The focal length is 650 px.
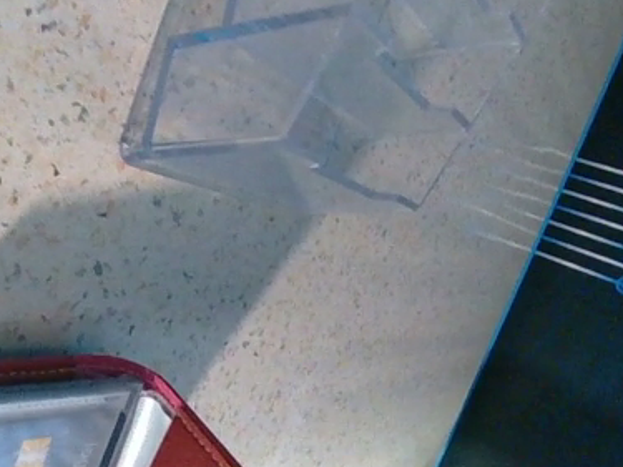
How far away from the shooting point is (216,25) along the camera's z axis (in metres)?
0.184

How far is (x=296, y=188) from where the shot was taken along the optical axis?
0.252 meters

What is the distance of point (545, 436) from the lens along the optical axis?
2.336 ft

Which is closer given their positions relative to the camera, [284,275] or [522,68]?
[284,275]

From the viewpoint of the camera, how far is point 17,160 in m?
0.145

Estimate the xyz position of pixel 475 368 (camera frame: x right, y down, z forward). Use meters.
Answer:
(0.170, 0.140, 0.678)

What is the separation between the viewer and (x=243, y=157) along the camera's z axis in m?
0.217

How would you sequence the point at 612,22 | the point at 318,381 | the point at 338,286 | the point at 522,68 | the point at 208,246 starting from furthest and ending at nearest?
the point at 612,22, the point at 522,68, the point at 318,381, the point at 338,286, the point at 208,246

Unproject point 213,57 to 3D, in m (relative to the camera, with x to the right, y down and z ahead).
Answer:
(-0.028, -0.051, 0.187)

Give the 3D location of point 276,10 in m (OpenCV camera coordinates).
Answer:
(-0.011, -0.069, 0.204)

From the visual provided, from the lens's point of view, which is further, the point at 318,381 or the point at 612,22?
the point at 612,22

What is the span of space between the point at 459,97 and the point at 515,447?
502 mm

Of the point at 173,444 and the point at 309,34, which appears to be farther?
the point at 309,34

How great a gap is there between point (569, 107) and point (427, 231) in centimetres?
26.2

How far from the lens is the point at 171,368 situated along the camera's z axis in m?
0.224

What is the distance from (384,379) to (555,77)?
26.5 cm

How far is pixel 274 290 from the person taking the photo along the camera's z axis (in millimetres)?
267

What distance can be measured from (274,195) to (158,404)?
0.092m

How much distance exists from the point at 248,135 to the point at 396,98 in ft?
0.340

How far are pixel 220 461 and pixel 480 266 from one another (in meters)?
0.401

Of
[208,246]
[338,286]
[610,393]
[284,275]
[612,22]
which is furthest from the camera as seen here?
[610,393]

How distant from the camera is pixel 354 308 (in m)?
0.344

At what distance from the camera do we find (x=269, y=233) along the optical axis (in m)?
0.247
